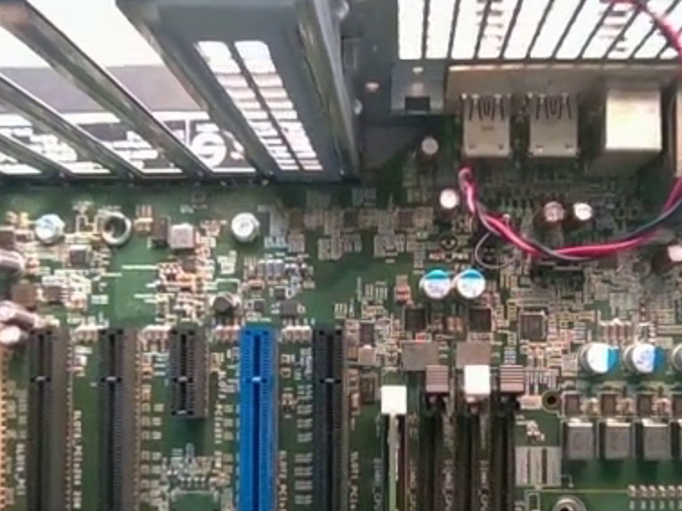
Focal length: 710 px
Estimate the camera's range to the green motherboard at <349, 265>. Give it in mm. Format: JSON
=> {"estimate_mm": 208}
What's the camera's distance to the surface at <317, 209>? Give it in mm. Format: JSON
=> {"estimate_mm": 211}
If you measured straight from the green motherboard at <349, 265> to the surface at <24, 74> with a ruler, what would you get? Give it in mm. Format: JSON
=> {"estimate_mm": 100}
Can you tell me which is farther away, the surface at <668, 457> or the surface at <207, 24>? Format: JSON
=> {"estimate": "surface at <668, 457>"}
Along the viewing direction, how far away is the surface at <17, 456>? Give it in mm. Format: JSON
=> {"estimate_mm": 209}
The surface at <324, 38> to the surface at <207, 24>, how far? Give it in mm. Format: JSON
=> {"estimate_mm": 20}
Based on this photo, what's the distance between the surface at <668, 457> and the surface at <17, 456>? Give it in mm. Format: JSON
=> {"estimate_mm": 190}
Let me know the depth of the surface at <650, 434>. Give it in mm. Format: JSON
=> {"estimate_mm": 189}
